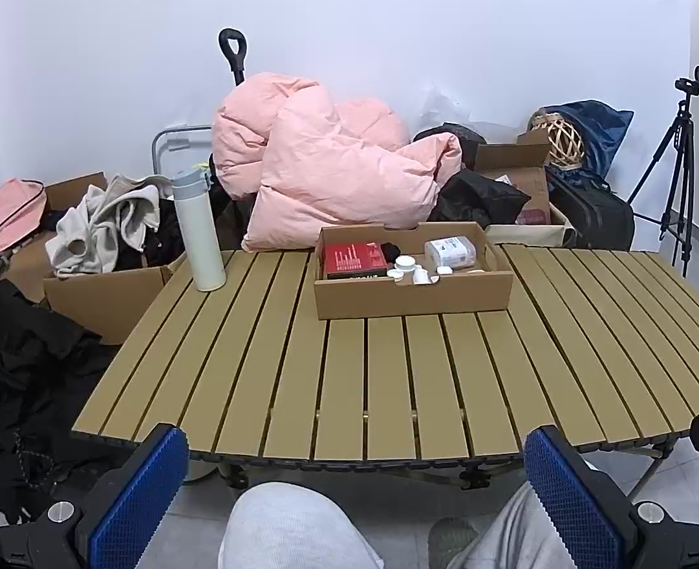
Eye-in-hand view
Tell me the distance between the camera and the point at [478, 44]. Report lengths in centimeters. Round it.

Measured from the camera, the point at [478, 44] is 106 cm away.

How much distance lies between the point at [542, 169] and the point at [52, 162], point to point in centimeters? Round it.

The straight-line distance between the point at [542, 169] and the point at [52, 162] is 172 cm.

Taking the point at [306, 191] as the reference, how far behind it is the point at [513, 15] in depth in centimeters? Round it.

The point at [513, 15] sits deeper in the scene than the point at [306, 191], by 24 cm.

